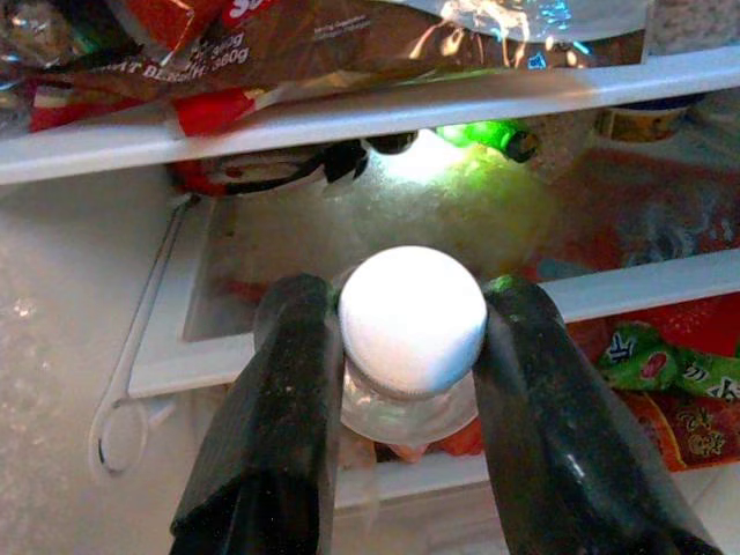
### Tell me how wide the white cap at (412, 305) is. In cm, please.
Edge to edge, the white cap at (412, 305) spans 2.7 cm.

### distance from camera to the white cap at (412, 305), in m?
Along the camera's viewing axis, the white cap at (412, 305) is 0.089 m out.

